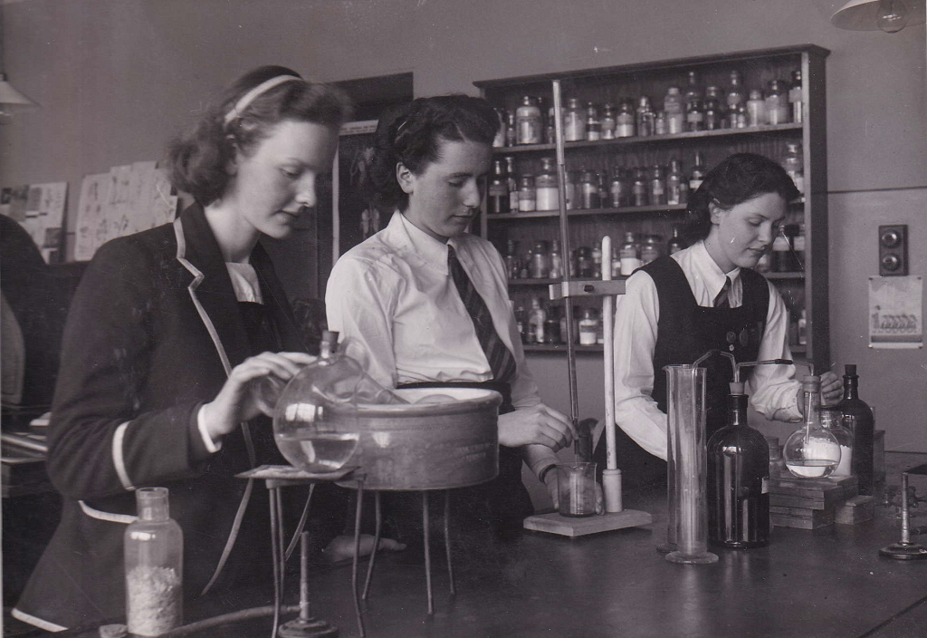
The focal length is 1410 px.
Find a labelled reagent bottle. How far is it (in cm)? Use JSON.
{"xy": [858, 430], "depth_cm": 268.5}
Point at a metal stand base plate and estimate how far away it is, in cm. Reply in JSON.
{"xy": [587, 522], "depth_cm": 228.4}
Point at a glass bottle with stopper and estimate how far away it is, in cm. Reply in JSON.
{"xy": [738, 474], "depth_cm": 219.3}
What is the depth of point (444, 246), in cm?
274.1
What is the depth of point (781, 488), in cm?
238.0
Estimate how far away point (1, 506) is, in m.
2.312
